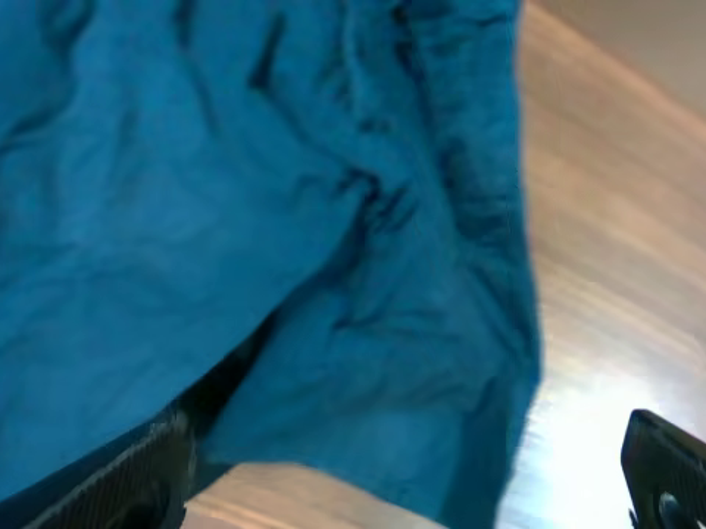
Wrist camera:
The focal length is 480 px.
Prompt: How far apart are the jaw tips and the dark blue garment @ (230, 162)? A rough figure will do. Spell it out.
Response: Nineteen centimetres.

